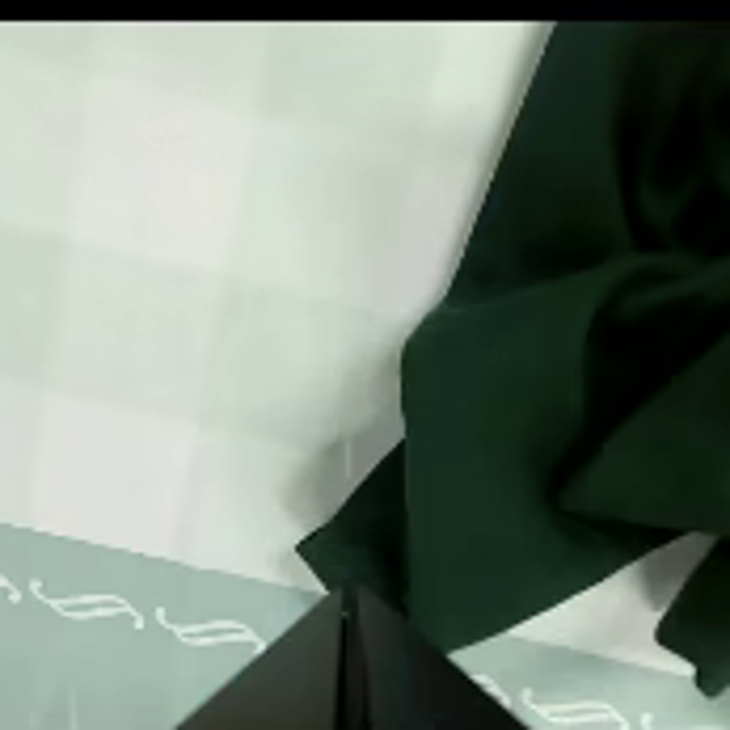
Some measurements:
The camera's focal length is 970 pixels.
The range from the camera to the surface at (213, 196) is 251 millimetres.
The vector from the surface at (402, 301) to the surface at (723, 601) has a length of 119 millimetres.
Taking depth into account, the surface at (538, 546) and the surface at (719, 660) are 58 millimetres apart.
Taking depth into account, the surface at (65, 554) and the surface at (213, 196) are 114 millimetres apart.
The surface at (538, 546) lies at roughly 260 millimetres from the camera.
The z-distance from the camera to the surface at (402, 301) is 259 millimetres.
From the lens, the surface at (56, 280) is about 257 millimetres away.
